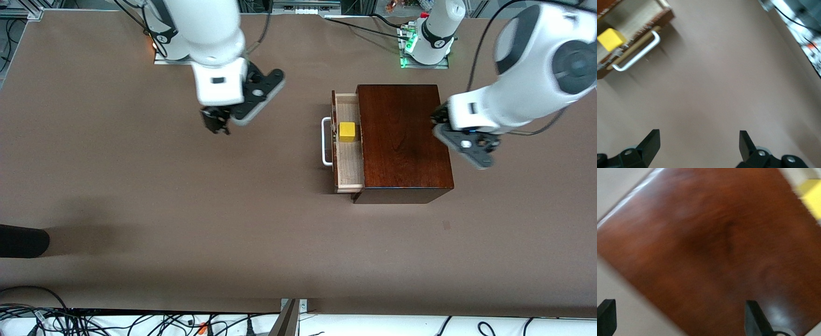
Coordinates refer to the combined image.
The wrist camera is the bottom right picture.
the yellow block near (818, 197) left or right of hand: Right
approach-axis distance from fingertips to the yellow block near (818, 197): 194 millimeters
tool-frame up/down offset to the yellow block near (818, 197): 85 millimeters up
